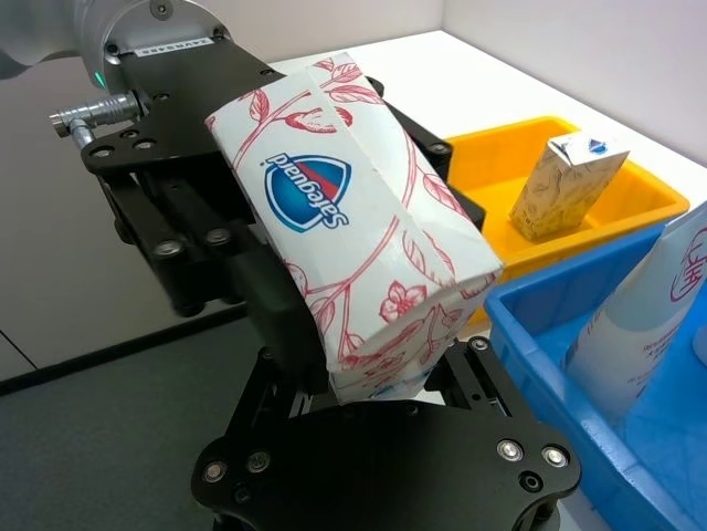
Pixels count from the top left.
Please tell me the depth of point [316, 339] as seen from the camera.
10.3 cm.

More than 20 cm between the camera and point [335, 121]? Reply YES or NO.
NO.

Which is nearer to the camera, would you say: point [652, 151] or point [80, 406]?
Point [652, 151].

